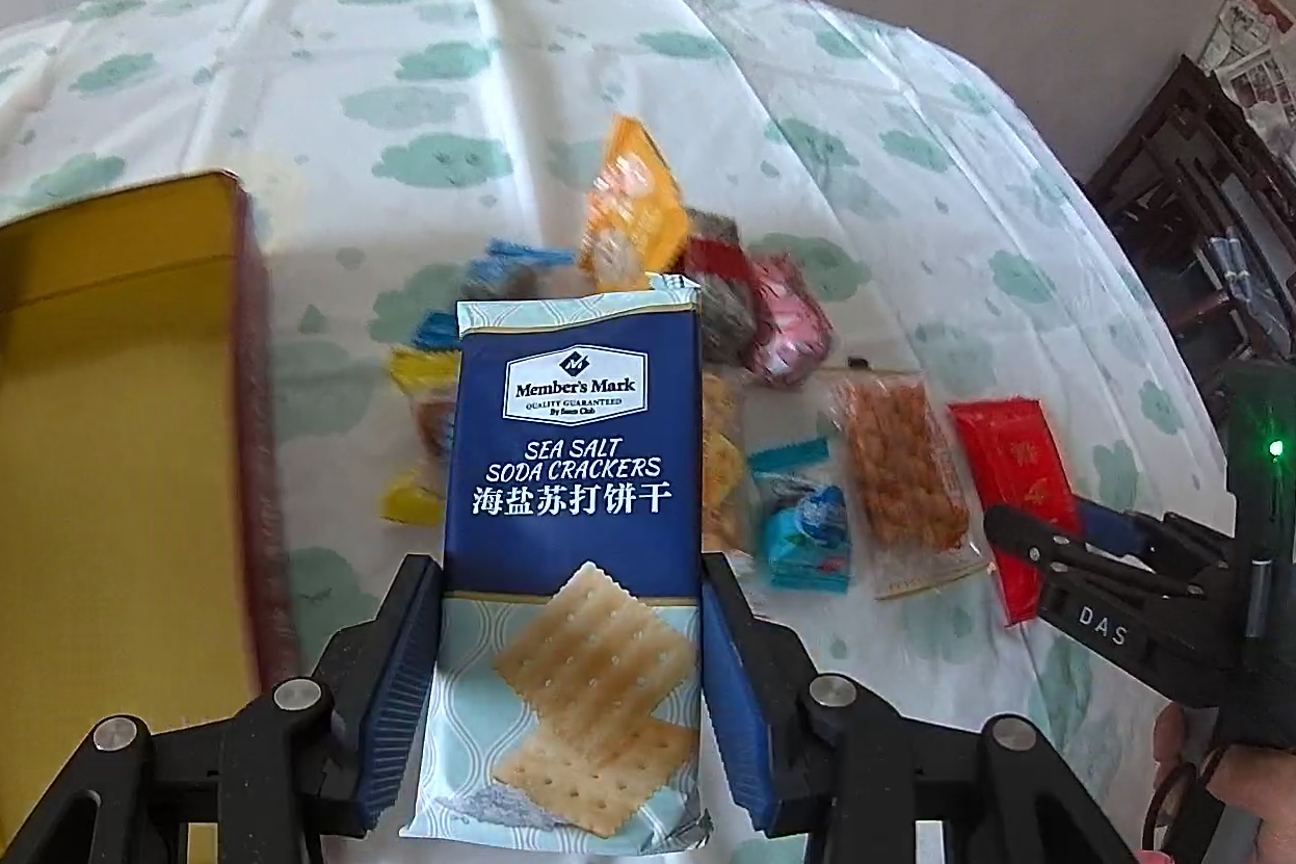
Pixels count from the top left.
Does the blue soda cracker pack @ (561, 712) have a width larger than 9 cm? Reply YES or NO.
NO

